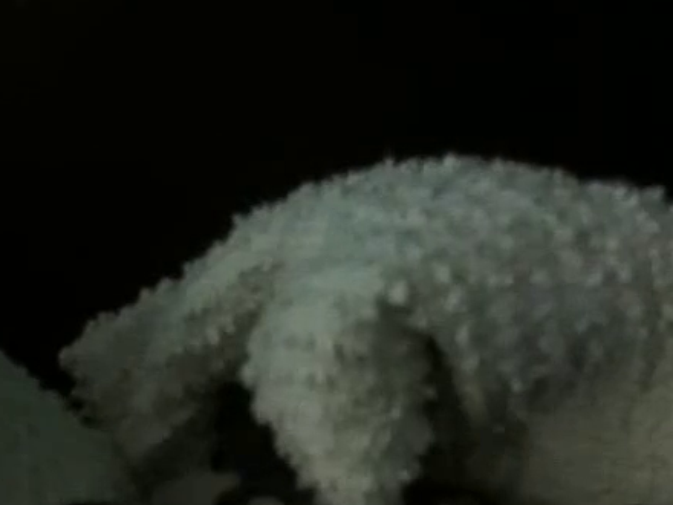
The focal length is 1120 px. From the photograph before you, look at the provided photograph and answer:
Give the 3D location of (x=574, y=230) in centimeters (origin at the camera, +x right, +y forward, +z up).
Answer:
(2.7, 14.1, 0.2)

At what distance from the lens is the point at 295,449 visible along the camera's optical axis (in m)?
0.135

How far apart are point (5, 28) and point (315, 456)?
8.4 centimetres

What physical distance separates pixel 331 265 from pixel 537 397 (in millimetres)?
29

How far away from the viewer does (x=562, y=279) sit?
13.9 centimetres

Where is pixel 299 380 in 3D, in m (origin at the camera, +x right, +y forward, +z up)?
(-0.005, 0.133, -0.015)

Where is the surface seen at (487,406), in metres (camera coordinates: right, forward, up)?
(0.017, 0.139, -0.018)

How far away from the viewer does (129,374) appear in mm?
151

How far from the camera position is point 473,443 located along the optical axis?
0.468ft

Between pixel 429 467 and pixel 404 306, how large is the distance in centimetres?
2.2

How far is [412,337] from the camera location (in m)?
0.135

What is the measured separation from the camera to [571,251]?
0.459ft

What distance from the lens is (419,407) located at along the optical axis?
136 mm

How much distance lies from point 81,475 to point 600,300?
0.066m

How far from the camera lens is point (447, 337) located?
0.135 m

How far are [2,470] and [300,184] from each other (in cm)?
6.6

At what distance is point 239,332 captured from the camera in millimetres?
146

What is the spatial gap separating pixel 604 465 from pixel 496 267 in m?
0.029
